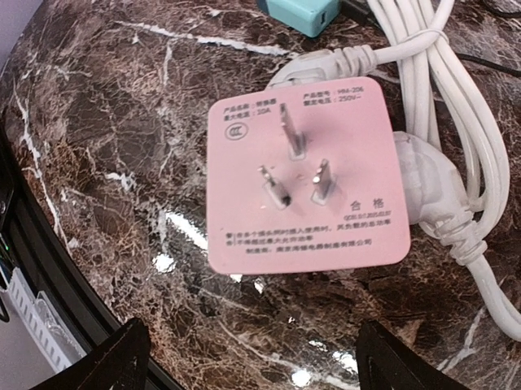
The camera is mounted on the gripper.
Q: Which of the teal adapter at (308, 16) or the small pink adapter at (304, 197) could the wrist camera touch with a longer straight move?
A: The teal adapter
Q: A list sorted from nearest to farthest from the camera puts the small pink adapter at (304, 197) before the teal adapter at (308, 16). Is that order wrong or correct?
A: Correct
